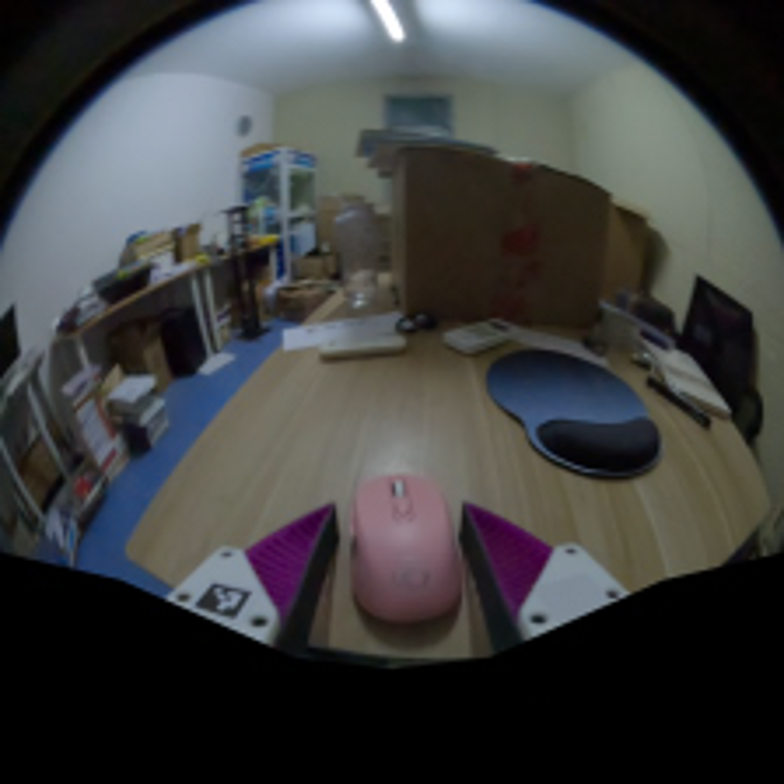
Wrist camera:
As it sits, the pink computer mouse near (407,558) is 38 millimetres tall.
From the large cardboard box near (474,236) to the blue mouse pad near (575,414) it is 332 millimetres.
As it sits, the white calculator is 17 millimetres tall.
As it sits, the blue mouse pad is 25 millimetres tall.
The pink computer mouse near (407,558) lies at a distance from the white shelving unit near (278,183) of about 3618 millimetres.
